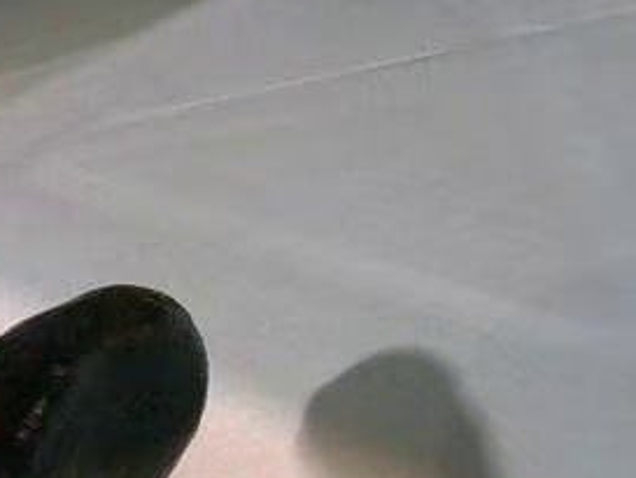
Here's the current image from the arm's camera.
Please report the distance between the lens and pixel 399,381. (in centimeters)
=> 13.9 cm
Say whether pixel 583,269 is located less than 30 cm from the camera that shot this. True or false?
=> true
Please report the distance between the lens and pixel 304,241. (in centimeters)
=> 17.4 cm
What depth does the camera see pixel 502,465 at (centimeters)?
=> 12.3 cm
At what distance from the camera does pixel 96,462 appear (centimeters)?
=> 8.0 cm
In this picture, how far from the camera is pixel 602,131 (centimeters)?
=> 19.1 cm
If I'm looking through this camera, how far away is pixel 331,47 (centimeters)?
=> 24.8 cm
